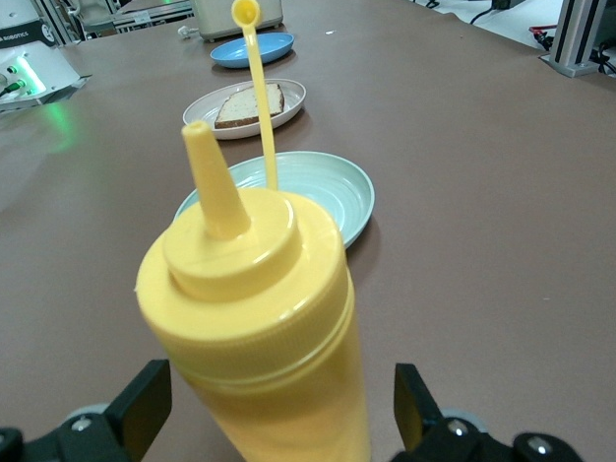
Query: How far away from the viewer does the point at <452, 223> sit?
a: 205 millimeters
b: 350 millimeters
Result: b
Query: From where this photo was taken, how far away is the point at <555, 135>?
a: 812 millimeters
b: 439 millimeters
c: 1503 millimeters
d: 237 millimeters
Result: b
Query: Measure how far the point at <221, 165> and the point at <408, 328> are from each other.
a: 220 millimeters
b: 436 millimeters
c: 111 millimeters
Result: a
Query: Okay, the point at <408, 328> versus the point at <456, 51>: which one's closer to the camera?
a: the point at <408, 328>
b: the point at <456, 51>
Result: a
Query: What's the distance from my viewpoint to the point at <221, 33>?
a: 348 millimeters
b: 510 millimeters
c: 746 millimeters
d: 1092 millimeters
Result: d
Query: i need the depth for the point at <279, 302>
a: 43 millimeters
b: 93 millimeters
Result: b
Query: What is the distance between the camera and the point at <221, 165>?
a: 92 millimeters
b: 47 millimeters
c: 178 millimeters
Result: a
